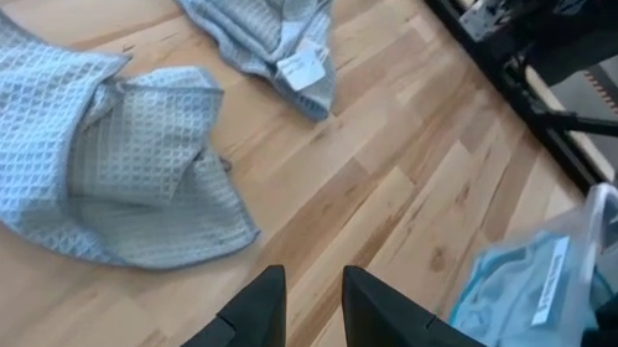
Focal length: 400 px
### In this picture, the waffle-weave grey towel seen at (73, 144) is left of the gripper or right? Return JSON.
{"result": "left"}

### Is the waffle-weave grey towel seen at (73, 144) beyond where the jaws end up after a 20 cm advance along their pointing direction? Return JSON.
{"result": false}

